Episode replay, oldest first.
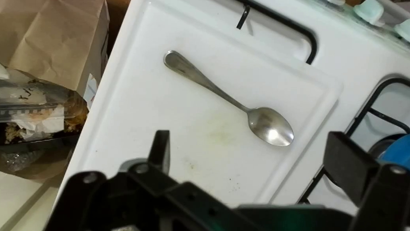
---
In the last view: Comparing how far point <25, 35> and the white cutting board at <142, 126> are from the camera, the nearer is the white cutting board at <142, 126>.
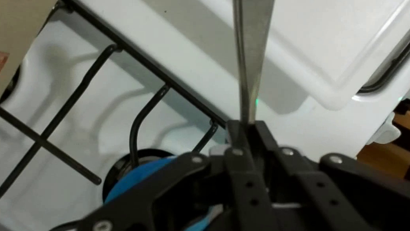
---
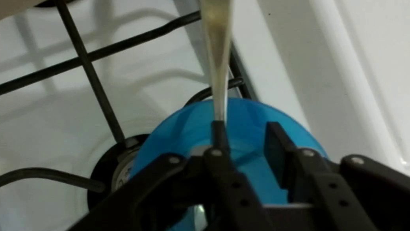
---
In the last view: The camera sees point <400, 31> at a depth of 9.7 inches.
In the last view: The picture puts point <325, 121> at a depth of 10.5 inches.
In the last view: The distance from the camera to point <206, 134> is 6.8 inches.
